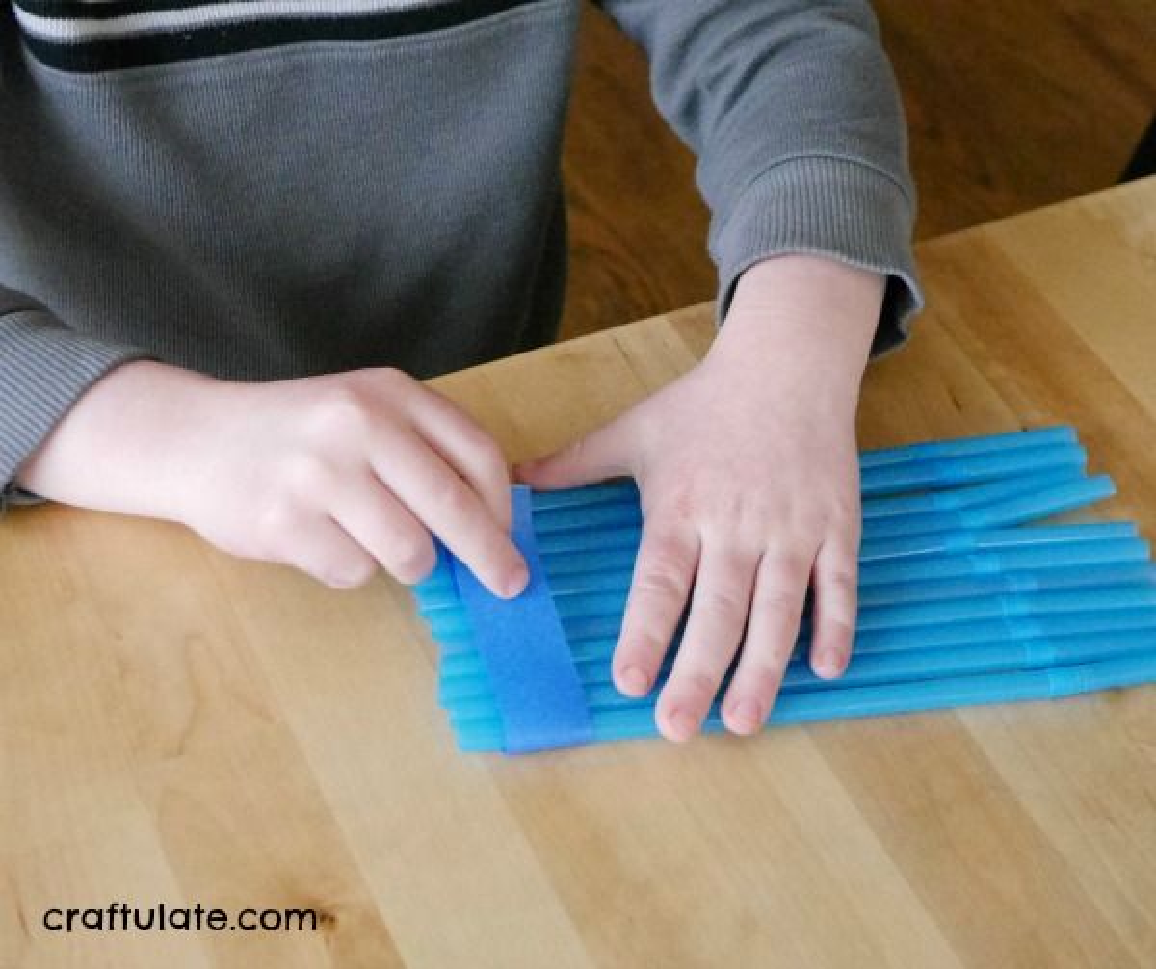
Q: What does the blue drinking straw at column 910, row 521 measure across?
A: Approx. 0.7 centimeters
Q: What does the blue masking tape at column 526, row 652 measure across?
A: Approx. 2.2 centimeters
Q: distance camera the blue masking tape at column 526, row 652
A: Approx. 58.2 centimeters
